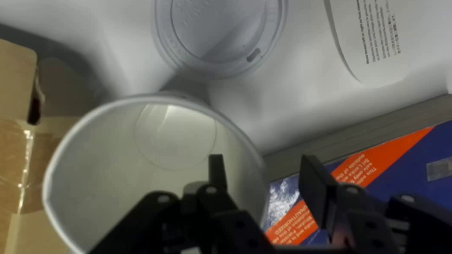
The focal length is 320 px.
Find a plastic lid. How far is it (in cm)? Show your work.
Pixel: (218, 27)
Endpoints: (154, 31), (280, 31)
Apparent span = 280 - 154 = 126 px
Physical span ~ 8.7 cm
Depth = focal length * physical span / apparent span = 320 * 8.7 / 126 = 22.1 cm
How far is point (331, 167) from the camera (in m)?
0.212
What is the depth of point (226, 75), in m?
0.227
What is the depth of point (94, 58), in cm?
22.8
